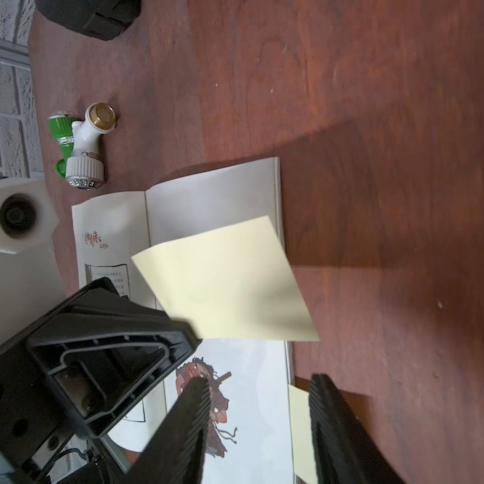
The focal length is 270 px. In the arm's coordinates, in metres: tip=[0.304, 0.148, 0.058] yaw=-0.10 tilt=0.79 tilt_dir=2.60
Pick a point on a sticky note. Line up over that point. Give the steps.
Sticky note: pixel (227, 281)
Going straight down, the gripper lands at: (338, 335)
Error right in the picture ≈ -0.035 m
Error up in the picture ≈ 0.028 m
Picture right, in the arm's axes = (cos(yaw), sin(yaw)) = (cos(-0.10), sin(-0.10)) = (0.995, -0.100)
Picture up, in the arm's axes = (-sin(yaw), cos(yaw)) = (0.100, 0.995)
Move = error right · picture right + error up · picture up = -0.035 · (0.995, -0.100) + 0.028 · (0.100, 0.995) = (-0.032, 0.031) m
Goal = tip + move = (0.304, 0.148) + (-0.032, 0.031) = (0.272, 0.179) m
Distance to move = √((-0.032)² + 0.031²) = 0.045 m
Lined up to begin with (within 0.02 m)? 0.045 ≥ 0.02, so no
